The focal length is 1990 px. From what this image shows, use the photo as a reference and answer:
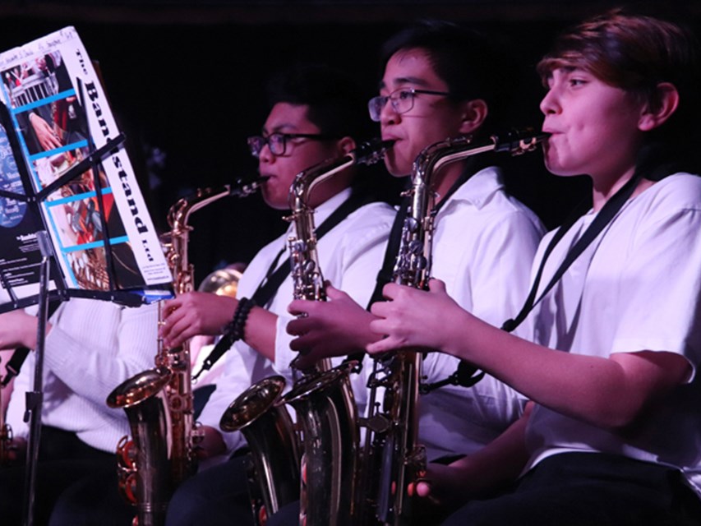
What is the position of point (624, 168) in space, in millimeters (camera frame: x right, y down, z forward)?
(634, -218, 4626)

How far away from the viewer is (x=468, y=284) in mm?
5524

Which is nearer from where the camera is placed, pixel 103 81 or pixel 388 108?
pixel 103 81

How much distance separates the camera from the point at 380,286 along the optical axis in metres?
5.61

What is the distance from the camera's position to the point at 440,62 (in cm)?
610

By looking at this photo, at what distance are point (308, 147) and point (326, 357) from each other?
6.50 ft

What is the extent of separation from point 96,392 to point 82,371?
9 cm

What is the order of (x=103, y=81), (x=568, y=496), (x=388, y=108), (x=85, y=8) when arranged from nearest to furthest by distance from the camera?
(x=568, y=496), (x=103, y=81), (x=388, y=108), (x=85, y=8)

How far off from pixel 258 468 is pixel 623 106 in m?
1.50

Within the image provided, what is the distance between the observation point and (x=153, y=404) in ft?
20.6

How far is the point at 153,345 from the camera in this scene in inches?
278

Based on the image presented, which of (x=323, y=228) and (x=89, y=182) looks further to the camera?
(x=323, y=228)

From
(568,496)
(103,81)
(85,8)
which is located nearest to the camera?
(568,496)

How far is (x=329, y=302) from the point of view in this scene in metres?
5.11

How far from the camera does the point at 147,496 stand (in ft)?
20.2

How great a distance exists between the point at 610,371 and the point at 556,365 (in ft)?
0.35

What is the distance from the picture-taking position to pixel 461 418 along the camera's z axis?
5.36m

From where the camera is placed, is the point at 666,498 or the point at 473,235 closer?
the point at 666,498

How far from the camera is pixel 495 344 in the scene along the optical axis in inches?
156

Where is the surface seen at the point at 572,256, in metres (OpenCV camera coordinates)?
(0.51, -0.02, 4.62)

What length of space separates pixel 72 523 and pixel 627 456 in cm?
232

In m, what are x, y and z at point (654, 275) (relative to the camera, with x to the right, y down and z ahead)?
(0.61, 0.03, 4.00)

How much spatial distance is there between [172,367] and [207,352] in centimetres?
196
